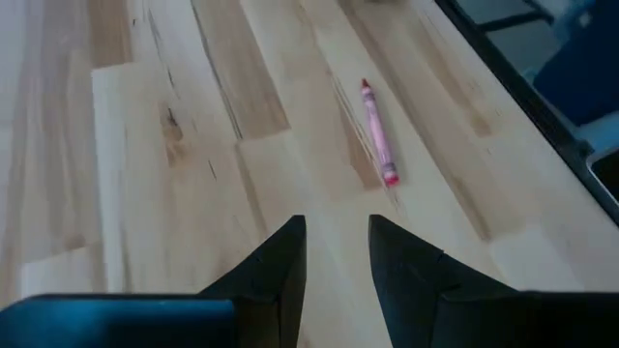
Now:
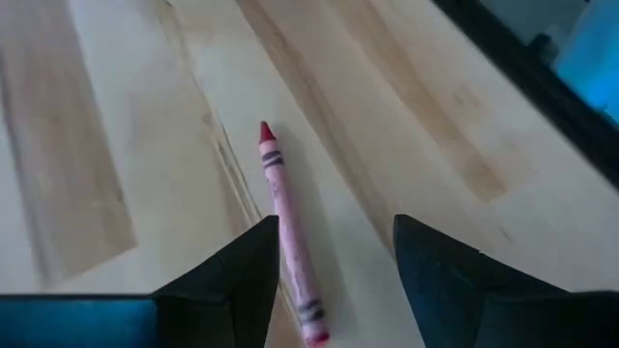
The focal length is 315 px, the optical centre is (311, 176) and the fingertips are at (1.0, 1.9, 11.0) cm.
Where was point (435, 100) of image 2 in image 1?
[458, 84]
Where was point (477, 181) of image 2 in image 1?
[476, 125]
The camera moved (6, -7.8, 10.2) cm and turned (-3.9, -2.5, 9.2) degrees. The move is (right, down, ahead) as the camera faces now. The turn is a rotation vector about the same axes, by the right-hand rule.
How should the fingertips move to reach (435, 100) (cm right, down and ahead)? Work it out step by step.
In image 1: (458, 84)
Lens distortion: small
Without the rotation = (458, 84) rotated by (3.9, 2.5, -9.2) degrees = (460, 33)
Parallax in y = 33 - 100 = -67 px
Pixels from centre = 33 - 176 = -143 px
Depth = (focal length × move down - pixels from centre × move ahead) / parallax = (315 × (-7.8) - (-143) × 10.2) / (-67) = (-2457 - (-1458.6)) / (-67) = -998.4 / (-67) = 14.9 cm
Right of the camera = (x - centre x) × depth / focal length = (435 - 311) × 14.9 / 315 = 5.9 cm
Down from the camera = (y - centre y) × depth / focal length = (100 - 176) × 14.9 / 315 = -3.6 cm
From the fingertips = (right, down, depth) - fingertips = (5.9, -3.6, 14.9) - (1.0, 1.9, 11.0) = (4.9, -5.5, 3.9) cm
Between the fingers? no
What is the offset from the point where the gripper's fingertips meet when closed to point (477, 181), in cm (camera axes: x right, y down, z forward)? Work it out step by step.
In image 1: (476, 125)
Lens distortion: small
Without the rotation = (476, 125) rotated by (3.9, 2.5, -9.2) degrees = (484, 73)
Parallax in y = 73 - 181 = -108 px
Pixels from centre = 73 - 176 = -103 px
Depth = (focal length × move down - pixels from centre × move ahead) / parallax = (315 × (-7.8) - (-103) × 10.2) / (-108) = (-2457 - (-1050.6)) / (-108) = -1406.4 / (-108) = 13.0 cm
Right of the camera = (x - centre x) × depth / focal length = (477 - 311) × 13.0 / 315 = 6.9 cm
Down from the camera = (y - centre y) × depth / focal length = (181 - 176) × 13.0 / 315 = 0.2 cm
From the fingertips = (right, down, depth) - fingertips = (6.9, 0.2, 13.0) - (1.0, 1.9, 11.0) = (5.9, -1.7, 2.0) cm
Between the fingers? no
